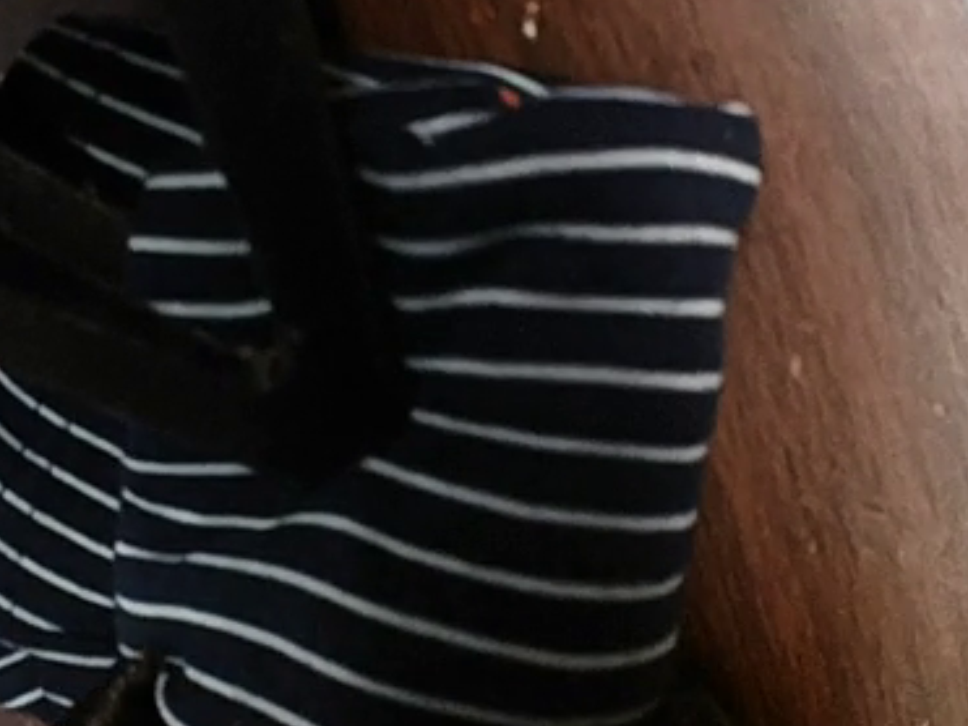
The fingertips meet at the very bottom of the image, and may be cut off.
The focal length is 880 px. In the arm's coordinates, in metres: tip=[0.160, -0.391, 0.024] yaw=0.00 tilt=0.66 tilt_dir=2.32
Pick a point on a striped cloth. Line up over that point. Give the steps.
Striped cloth: pixel (418, 646)
Spot straight below the gripper: (395, 700)
Gap right in the picture ~ 0.011 m
Gap up in the picture ~ 0.016 m
Picture right, in the arm's axes = (cos(yaw), sin(yaw)) = (cos(0.00), sin(0.00)) = (1.000, 0.000)
Picture up, in the arm's axes = (-sin(yaw), cos(yaw)) = (0.000, 1.000)
Move = gap right * picture right + gap up * picture up = 0.011 * (1.000, 0.000) + 0.016 * (0.000, 1.000) = (0.011, 0.016) m
New position = tip + move = (0.160, -0.391) + (0.011, 0.016) = (0.171, -0.375) m
Length of the move = sqrt(0.011**2 + 0.016**2) = 0.019 m
Lined up already (within 0.02 m)? 0.019 < 0.02, so yes
